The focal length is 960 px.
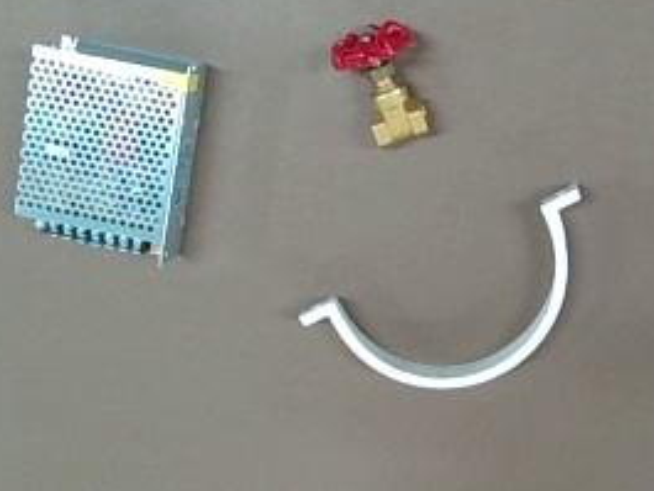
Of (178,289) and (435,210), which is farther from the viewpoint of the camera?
(178,289)

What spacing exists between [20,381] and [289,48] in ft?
0.99

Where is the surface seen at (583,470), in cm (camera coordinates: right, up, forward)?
(17.6, -15.5, 64.5)

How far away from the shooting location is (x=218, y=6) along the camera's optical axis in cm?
62.8

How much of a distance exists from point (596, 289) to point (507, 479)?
0.15 metres

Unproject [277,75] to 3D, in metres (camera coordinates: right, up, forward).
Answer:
(-0.031, 0.111, 0.630)

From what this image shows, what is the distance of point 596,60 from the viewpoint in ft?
1.93

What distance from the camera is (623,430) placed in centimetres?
63.4

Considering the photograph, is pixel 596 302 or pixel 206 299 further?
pixel 206 299

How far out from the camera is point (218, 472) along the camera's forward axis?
2.275 ft

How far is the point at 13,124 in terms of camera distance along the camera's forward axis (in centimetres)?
66.9

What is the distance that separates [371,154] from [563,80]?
0.13 meters

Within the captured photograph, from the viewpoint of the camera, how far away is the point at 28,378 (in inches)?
27.75

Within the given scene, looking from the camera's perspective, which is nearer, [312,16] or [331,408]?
[312,16]

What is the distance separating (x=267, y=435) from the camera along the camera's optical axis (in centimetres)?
68.1

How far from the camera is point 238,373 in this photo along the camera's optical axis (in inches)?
26.62

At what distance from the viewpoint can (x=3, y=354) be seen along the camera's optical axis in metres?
0.70

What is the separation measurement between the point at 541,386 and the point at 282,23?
0.969 feet

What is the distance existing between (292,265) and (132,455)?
0.597ft

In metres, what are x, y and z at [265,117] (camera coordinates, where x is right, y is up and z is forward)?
(-0.039, 0.084, 0.637)

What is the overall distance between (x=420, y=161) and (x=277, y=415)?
0.668ft
